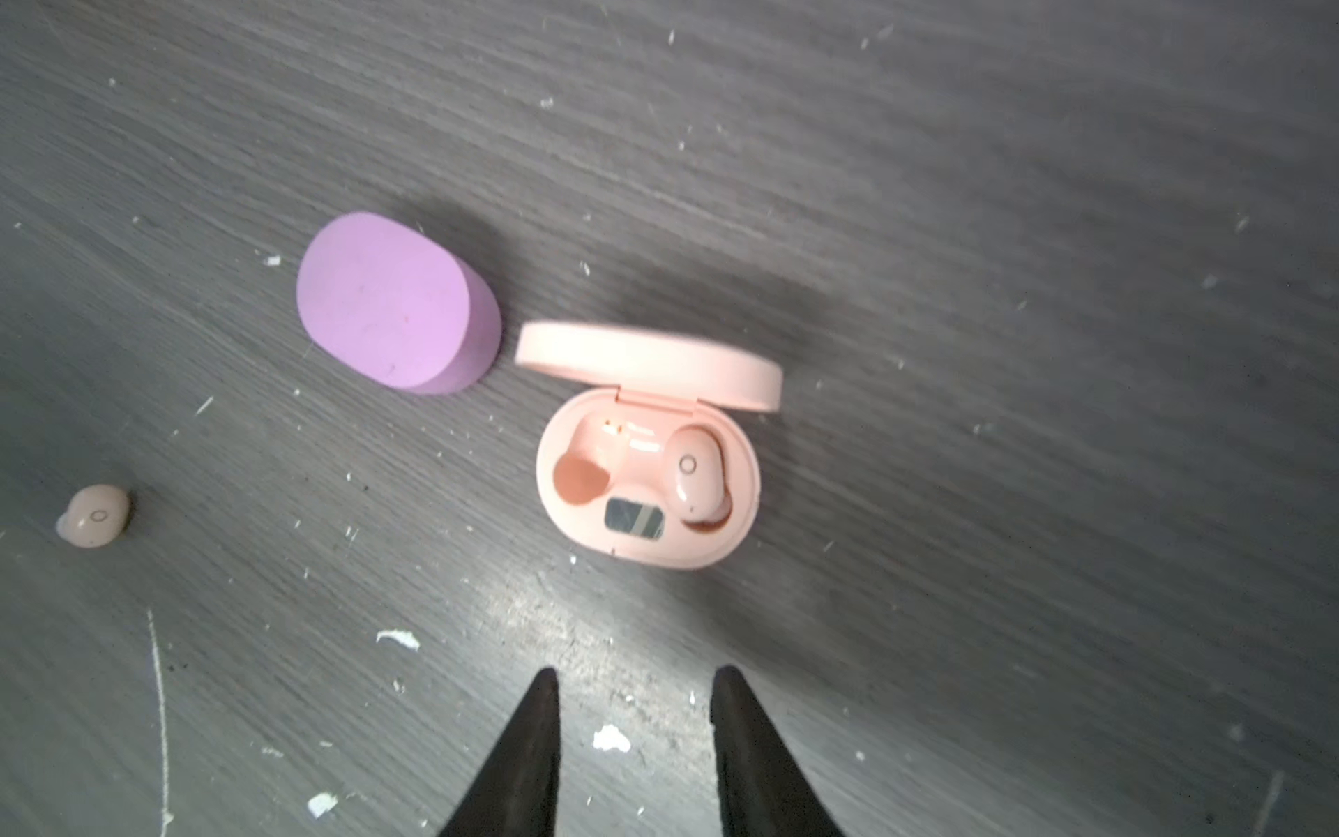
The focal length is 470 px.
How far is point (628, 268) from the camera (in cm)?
14.3
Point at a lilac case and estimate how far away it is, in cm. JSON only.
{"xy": [397, 306], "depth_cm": 12.9}
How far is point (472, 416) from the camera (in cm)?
15.2
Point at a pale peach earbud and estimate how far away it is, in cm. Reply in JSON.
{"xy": [91, 524], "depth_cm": 16.9}
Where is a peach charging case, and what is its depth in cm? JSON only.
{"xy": [667, 379], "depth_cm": 8.7}
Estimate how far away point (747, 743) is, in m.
0.071
